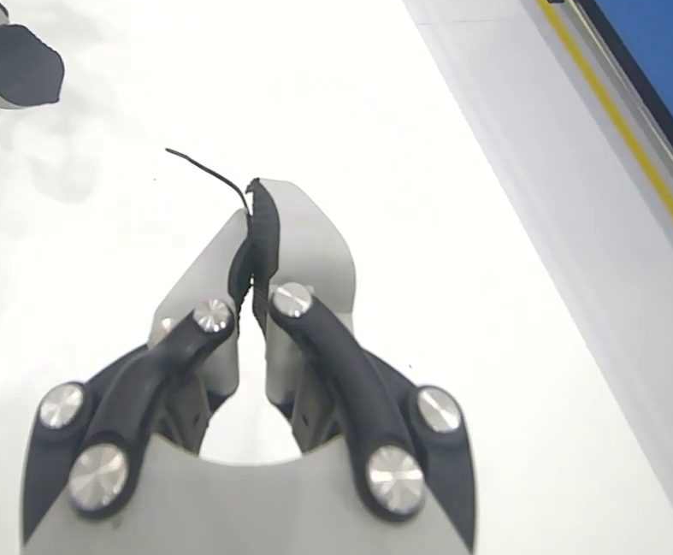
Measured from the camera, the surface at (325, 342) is 8.2cm away.
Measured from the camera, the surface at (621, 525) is 45.0cm away.
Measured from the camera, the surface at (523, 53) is 171.0cm away.
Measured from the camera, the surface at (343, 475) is 7.0cm away.
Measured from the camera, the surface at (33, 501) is 6.2cm away.
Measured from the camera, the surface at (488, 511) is 38.2cm away.
